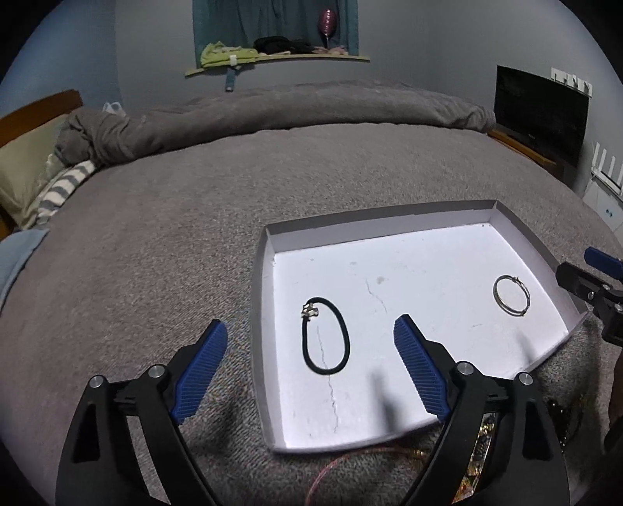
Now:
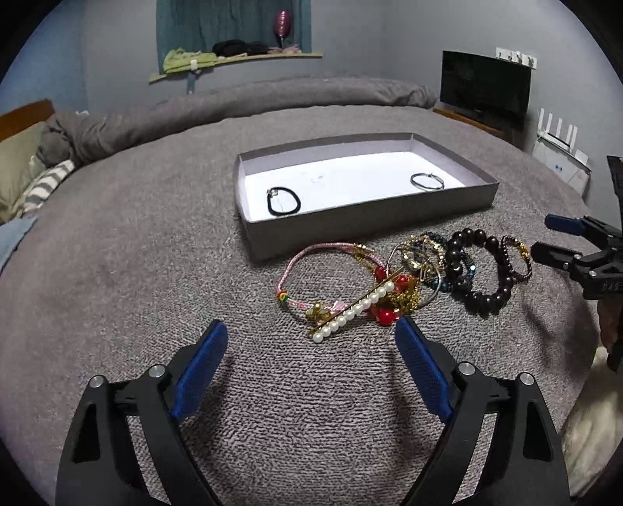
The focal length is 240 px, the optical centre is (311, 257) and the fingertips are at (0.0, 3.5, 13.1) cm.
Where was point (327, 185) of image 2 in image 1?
[389, 300]
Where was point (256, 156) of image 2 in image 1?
[289, 229]
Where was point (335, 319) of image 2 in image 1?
out of view
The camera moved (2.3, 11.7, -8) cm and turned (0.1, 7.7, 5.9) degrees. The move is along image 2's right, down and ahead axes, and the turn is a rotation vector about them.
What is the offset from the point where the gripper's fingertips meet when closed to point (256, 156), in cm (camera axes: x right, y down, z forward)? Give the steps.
Match in image 1: (289, 229)
Lens distortion: too large to triangulate
Estimated depth: about 30.4 cm
Right of the camera: about -7.6 cm
Down from the camera: about -13.9 cm
From the fingertips = (right, down, depth) - fingertips = (-7.6, -13.9, 30.4) - (0.0, 3.5, 13.1) = (-7.6, -17.4, 17.3) cm
Is that point where the fingertips would close? no
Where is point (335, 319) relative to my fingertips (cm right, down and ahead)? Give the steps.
Match in image 1: out of view, so can't triangulate
Estimated depth: about 13.5 cm
Right of the camera = (x - centre x) * depth / focal length = (335 - 311) * 13.5 / 240 = 1.4 cm
Down from the camera = (y - centre y) * depth / focal length = (319 - 257) * 13.5 / 240 = 3.5 cm
From the fingertips = (right, down, depth) - fingertips = (1.4, 3.5, 13.5) - (0.0, 3.5, 13.1) = (1.4, 0.0, 0.4) cm
Is that point where the fingertips would close? yes
